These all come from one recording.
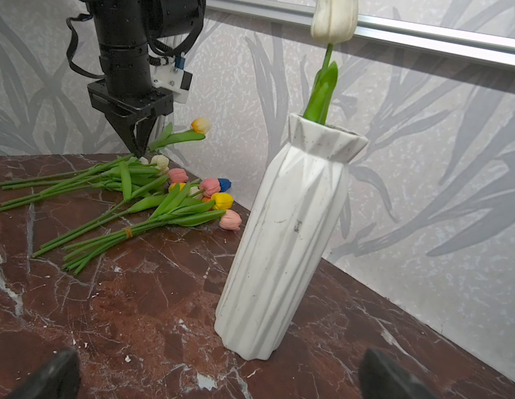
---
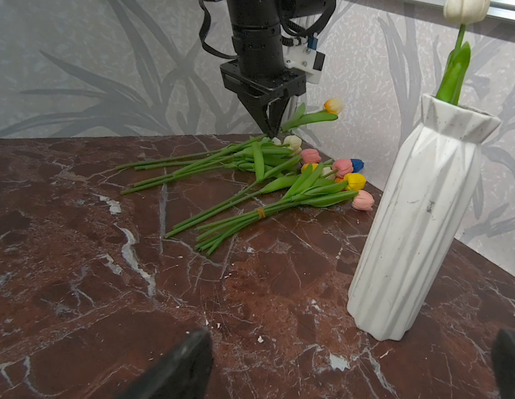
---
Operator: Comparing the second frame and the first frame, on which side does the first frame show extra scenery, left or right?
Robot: right
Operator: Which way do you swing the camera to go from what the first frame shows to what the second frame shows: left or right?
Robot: left
